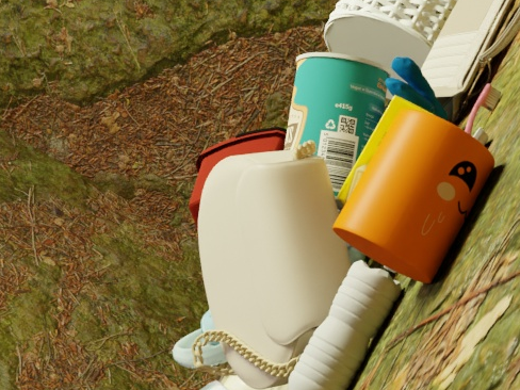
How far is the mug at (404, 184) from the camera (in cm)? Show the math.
Opposite edges: (451, 122), (376, 262)
Physical size parallel to the image plane ~ 11.2 cm
Size in pixels = sqrt((451 - 376)**2 + (262 - 122)**2) = 159 px
Focal length ~ 980 px
Distance = focal length * physical size / size in pixels = 980 * 11.2 / 159 = 69.0 cm
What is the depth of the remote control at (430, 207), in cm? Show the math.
Opposite edges: (454, 124), (379, 264)
Physical size parallel to the image plane ~ 12.3 cm
Size in pixels = sqrt((454 - 379)**2 + (264 - 124)**2) = 159 px
Distance = focal length * physical size / size in pixels = 980 * 12.3 / 159 = 75.8 cm
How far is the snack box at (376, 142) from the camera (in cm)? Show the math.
Opposite edges: (419, 106), (337, 198)
Physical size parallel to the image plane ~ 10.9 cm
Size in pixels = sqrt((419 - 337)**2 + (198 - 106)**2) = 123 px
Distance = focal length * physical size / size in pixels = 980 * 10.9 / 123 = 86.8 cm
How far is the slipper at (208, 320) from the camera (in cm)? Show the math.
Opposite edges: (181, 364), (347, 245)
Physical size parallel to the image plane ~ 23.3 cm
Size in pixels = sqrt((347 - 181)**2 + (364 - 245)**2) = 204 px
Distance = focal length * physical size / size in pixels = 980 * 23.3 / 204 = 111.9 cm
